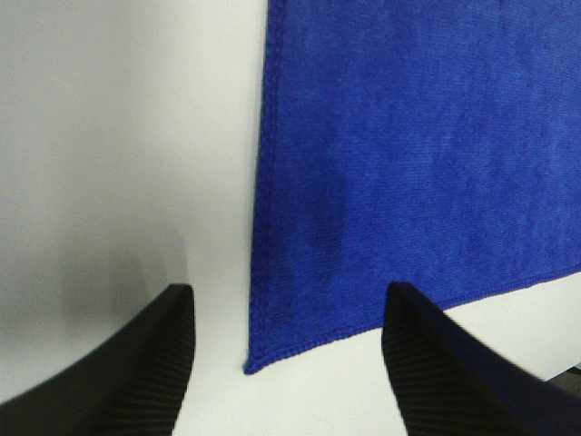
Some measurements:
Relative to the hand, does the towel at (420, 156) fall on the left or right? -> right
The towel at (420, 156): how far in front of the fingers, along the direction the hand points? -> about 5.5 centimeters
